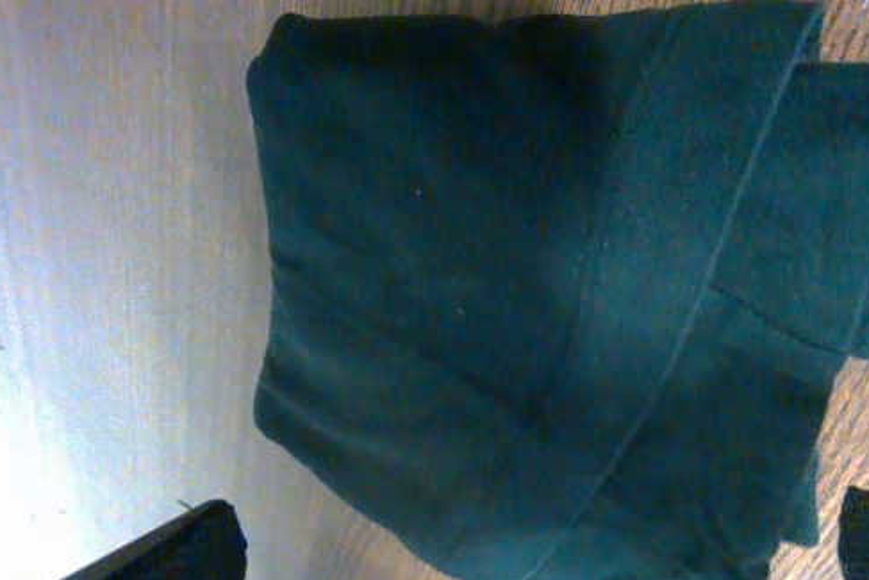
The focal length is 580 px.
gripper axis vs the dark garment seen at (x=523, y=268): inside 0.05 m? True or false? true
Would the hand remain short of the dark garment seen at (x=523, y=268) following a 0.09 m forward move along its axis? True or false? false
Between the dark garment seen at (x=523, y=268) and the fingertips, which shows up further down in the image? the fingertips
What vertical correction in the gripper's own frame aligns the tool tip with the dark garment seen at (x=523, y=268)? up: 0.024 m
